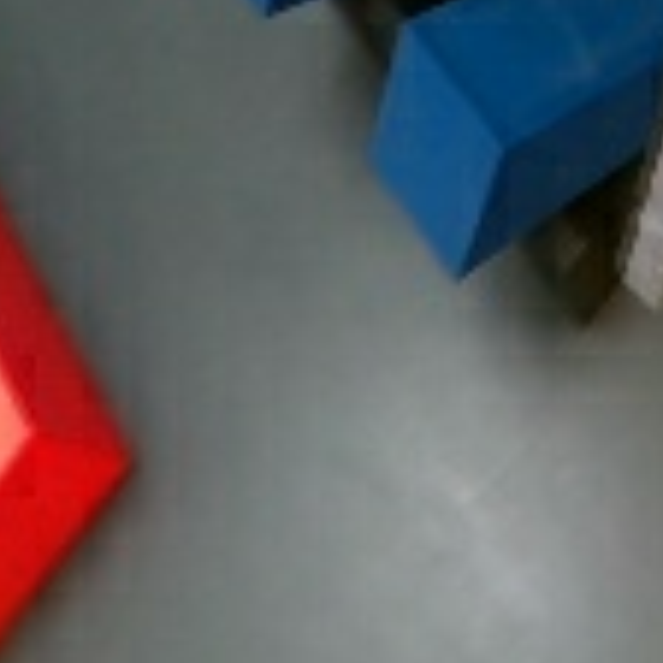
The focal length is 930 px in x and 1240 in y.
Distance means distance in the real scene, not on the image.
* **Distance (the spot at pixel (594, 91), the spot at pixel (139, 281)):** 16.7 centimeters
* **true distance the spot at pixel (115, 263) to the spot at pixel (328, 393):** 8.3 centimeters
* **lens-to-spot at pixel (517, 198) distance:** 19.2 centimeters
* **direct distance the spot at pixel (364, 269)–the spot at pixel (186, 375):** 6.1 centimeters
